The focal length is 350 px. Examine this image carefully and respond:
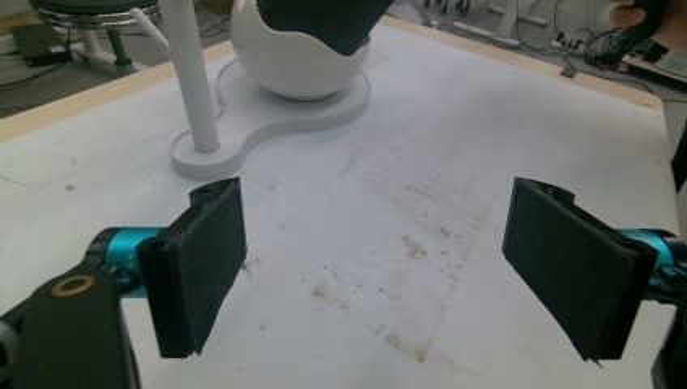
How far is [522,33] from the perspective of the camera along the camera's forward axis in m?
2.581

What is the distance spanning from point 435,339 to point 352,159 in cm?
16.9

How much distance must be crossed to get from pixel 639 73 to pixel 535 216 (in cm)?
301.1

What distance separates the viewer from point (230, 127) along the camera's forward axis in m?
0.315

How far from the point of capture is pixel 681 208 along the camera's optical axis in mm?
316

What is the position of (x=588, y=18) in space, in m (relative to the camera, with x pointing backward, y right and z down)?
(-2.600, 1.829, -1.313)

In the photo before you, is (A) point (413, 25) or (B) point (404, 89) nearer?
(B) point (404, 89)

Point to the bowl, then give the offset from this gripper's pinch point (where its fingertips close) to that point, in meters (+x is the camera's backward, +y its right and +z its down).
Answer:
(298, 60), offset (-0.190, -0.048, -0.123)

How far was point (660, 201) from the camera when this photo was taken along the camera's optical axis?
12.50 inches

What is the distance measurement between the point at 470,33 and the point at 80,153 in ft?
8.835

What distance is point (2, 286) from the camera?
0.203 metres

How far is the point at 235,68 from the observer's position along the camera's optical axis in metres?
0.399

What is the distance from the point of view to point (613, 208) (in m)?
0.304

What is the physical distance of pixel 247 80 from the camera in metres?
0.382

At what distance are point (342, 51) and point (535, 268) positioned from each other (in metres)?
0.272

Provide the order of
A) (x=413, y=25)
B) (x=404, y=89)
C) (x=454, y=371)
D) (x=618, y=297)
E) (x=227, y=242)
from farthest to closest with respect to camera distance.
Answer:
(x=413, y=25), (x=404, y=89), (x=454, y=371), (x=227, y=242), (x=618, y=297)

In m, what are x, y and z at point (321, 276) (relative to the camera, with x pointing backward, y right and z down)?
(-0.227, -0.014, 0.053)

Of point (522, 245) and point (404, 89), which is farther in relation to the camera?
point (404, 89)
